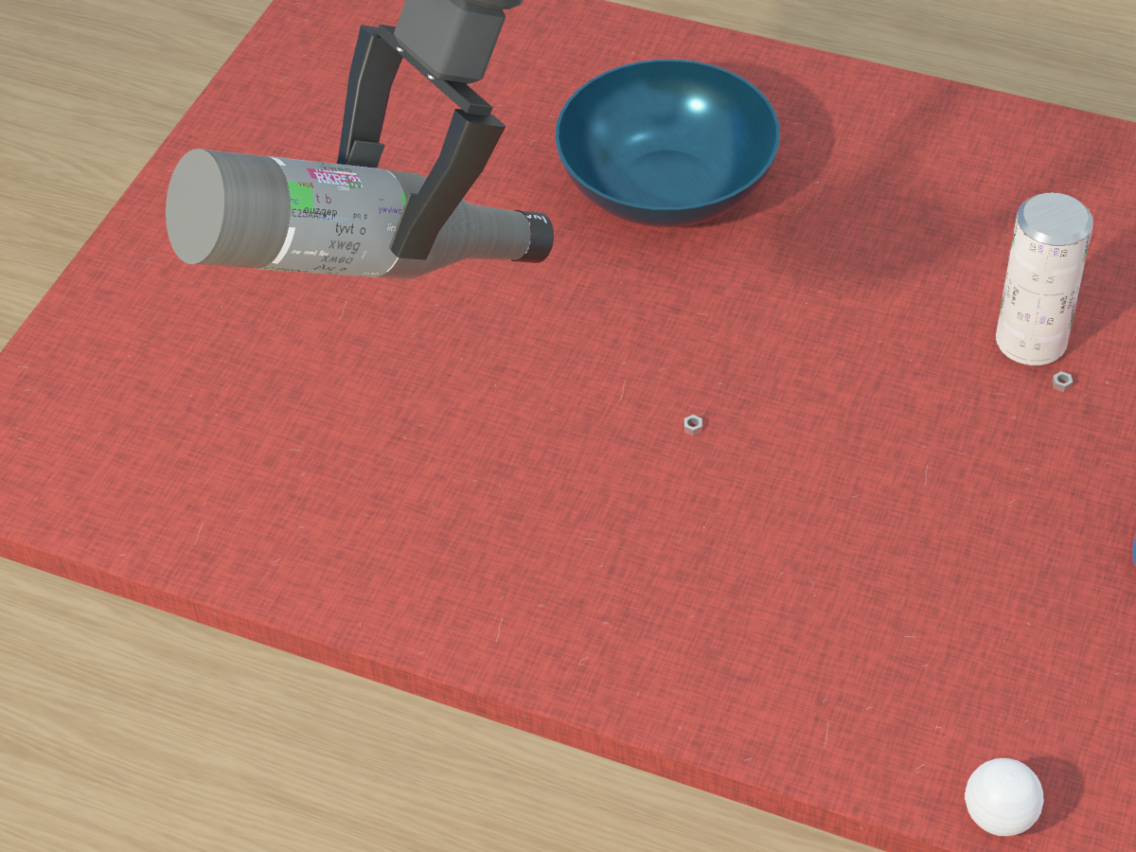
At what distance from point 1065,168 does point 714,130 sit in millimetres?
287

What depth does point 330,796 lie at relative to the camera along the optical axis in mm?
2444

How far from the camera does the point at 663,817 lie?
2412 millimetres

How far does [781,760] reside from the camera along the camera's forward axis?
1.378m

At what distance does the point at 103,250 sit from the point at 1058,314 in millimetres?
748

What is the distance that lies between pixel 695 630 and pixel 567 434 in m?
0.198

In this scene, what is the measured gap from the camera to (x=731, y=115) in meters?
1.745

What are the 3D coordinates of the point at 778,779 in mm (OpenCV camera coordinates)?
(135, 227, 1369)

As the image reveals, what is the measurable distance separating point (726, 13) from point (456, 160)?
2300 millimetres

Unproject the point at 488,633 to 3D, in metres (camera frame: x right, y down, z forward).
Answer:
(-0.054, 0.141, 1.451)

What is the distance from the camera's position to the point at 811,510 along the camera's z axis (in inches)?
59.47

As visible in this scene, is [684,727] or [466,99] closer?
[466,99]

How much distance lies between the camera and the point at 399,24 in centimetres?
114.3

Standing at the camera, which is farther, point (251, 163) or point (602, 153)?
point (602, 153)

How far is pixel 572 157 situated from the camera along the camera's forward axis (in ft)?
5.623

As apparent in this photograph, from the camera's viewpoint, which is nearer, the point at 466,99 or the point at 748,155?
the point at 466,99

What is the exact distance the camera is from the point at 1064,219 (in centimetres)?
150.2
